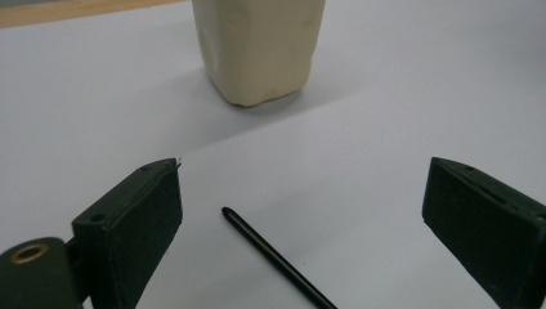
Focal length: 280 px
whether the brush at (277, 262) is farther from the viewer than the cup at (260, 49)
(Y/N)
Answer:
N
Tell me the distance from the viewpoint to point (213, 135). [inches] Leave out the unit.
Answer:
8.7
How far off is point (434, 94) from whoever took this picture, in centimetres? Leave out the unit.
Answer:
27.0
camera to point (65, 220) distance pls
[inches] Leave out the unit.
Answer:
6.7
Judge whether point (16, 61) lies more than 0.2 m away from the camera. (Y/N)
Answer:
Y
